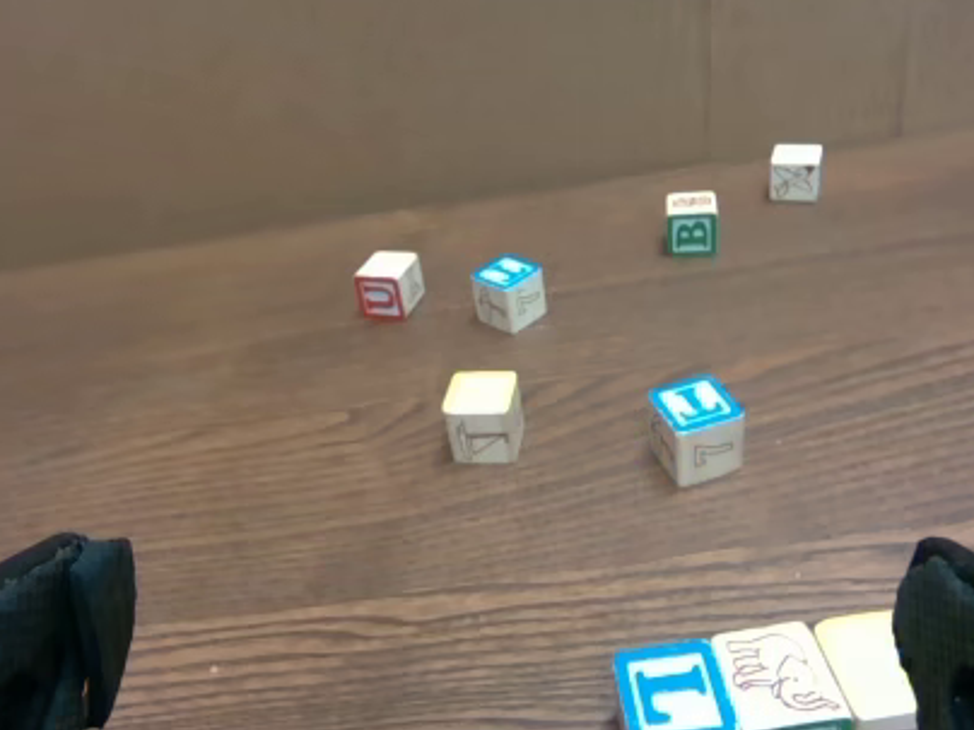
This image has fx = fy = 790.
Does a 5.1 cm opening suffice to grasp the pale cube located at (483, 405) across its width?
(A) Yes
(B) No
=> A
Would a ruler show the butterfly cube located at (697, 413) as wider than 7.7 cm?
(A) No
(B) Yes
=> A
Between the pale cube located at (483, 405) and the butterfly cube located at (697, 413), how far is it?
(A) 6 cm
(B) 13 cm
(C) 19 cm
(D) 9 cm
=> D
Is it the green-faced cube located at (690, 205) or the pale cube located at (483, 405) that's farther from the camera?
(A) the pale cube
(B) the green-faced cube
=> B
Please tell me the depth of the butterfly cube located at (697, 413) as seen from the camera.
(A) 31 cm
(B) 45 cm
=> A
